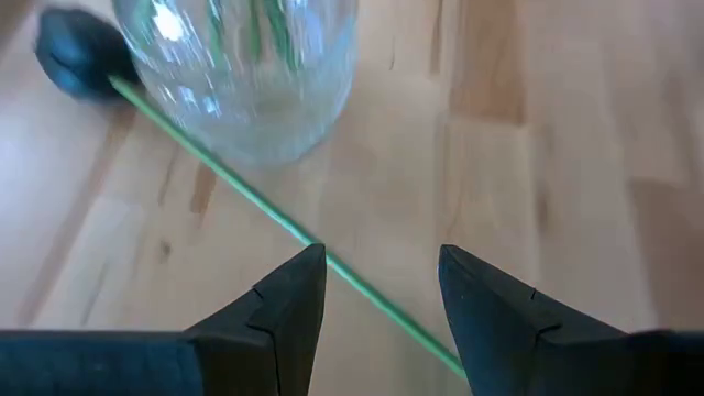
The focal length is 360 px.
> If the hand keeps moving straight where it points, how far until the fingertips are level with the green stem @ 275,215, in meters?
0.035 m
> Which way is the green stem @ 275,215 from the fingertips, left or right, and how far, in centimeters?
4.2 cm left
